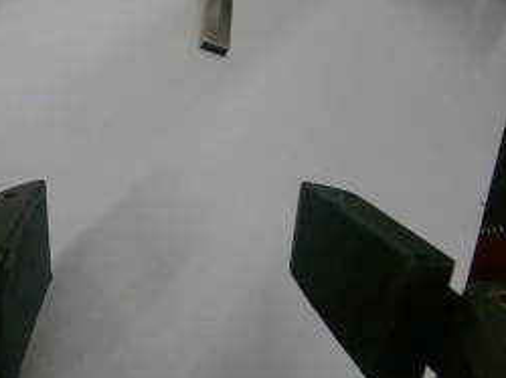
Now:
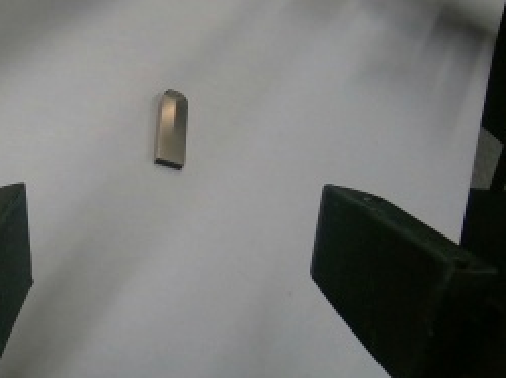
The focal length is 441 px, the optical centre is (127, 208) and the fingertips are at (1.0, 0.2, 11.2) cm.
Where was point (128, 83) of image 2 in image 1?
out of view
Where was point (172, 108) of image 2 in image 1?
[218, 3]
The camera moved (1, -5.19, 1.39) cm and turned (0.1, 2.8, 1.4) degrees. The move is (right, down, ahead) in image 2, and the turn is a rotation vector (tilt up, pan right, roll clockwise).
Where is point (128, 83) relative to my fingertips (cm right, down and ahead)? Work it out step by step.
In image 1: out of view, so can't triangulate
Depth by eye ~ 19.4 cm
Right of the camera = (x - centre x) * depth / focal length = (128 - 127) * 19.4 / 441 = 0.0 cm
Down from the camera = (y - centre y) * depth / focal length = (83 - 208) * 19.4 / 441 = -5.5 cm
From the fingertips = (right, down, depth) - fingertips = (0.0, -5.5, 19.4) - (1.0, 0.2, 11.2) = (-1.0, -5.7, 8.2) cm
Between the fingers? no
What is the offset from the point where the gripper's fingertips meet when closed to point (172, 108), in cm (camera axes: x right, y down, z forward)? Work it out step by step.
In image 1: (218, 3)
Lens distortion: small
Corrected for the turn = (218, 3) rotated by (-0.1, -2.8, -1.4) degrees = (191, 4)
Parallax in y = 4 - 108 = -104 px
Pixels from centre = 4 - 208 = -204 px
Depth = (focal length * move down - pixels from centre * move ahead) / parallax = (441 * (-5.19) - (-204) * 1.39) / (-104) = (-2288.79 - (-283.56)) / (-104) = -2005.23 / (-104) = 19.3 cm
Right of the camera = (x - centre x) * depth / focal length = (172 - 127) * 19.3 / 441 = 2.0 cm
Down from the camera = (y - centre y) * depth / focal length = (108 - 208) * 19.3 / 441 = -4.4 cm
From the fingertips = (right, down, depth) - fingertips = (2.0, -4.4, 19.3) - (1.0, 0.2, 11.2) = (1.0, -4.6, 8.1) cm
Between the fingers? no
